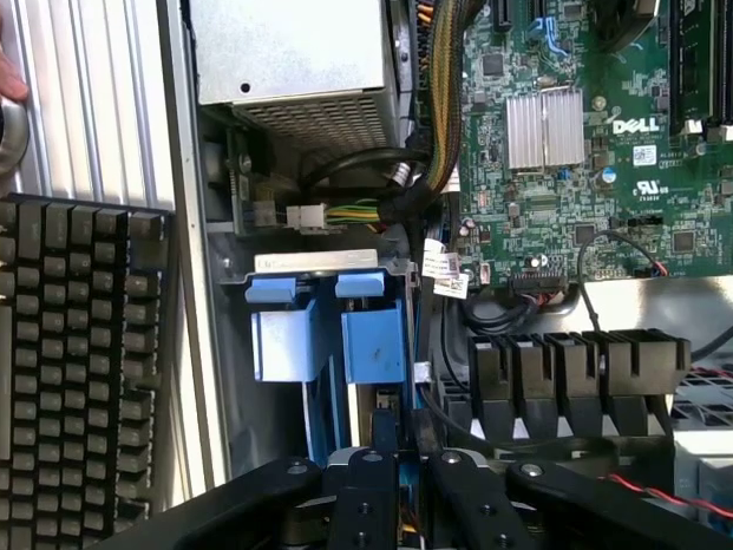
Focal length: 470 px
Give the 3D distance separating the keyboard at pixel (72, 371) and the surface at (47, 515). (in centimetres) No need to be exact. 12 centimeters
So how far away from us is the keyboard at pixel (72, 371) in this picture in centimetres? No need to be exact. 32 centimeters
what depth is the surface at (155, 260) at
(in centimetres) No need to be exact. 32 centimeters
